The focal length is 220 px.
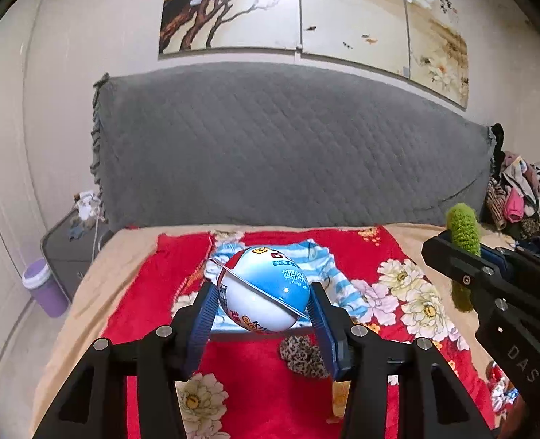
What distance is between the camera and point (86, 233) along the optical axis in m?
0.743

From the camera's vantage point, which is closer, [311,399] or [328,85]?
[311,399]

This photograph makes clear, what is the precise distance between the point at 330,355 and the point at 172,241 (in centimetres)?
69.0

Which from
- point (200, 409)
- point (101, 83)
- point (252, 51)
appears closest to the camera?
point (200, 409)

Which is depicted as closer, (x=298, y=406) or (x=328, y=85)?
(x=298, y=406)

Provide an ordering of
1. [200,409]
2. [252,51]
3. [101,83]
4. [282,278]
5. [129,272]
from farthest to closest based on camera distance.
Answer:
[252,51] > [101,83] > [129,272] > [200,409] > [282,278]

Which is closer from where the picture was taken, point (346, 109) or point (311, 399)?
point (311, 399)

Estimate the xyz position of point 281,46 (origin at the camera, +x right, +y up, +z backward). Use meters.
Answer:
(0.054, 0.750, -0.766)

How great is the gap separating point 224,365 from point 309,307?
350 millimetres

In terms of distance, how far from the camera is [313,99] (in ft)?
2.351

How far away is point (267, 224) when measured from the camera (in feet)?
2.765

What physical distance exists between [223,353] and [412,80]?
4.703 ft

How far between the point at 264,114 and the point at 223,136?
16.1 centimetres

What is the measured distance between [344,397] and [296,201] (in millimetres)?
663

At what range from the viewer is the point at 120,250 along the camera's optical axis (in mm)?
623

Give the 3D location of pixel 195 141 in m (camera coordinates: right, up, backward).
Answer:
(-0.254, 0.270, -0.711)

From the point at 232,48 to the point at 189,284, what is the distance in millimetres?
933

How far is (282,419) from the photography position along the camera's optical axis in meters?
0.259

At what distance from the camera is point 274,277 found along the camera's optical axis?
0.334ft

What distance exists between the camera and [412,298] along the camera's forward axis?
469 mm

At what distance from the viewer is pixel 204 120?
0.694m

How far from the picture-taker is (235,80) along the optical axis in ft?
2.206

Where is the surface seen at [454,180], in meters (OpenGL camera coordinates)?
(0.981, 0.221, -0.883)
